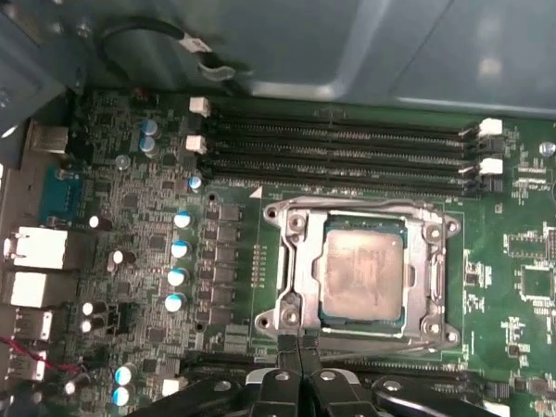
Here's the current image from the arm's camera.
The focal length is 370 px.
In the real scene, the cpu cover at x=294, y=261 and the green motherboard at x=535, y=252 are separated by 12.7 cm, point to point.
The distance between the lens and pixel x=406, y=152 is 19.5 cm.
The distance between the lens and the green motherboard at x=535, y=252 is 19.2 cm.
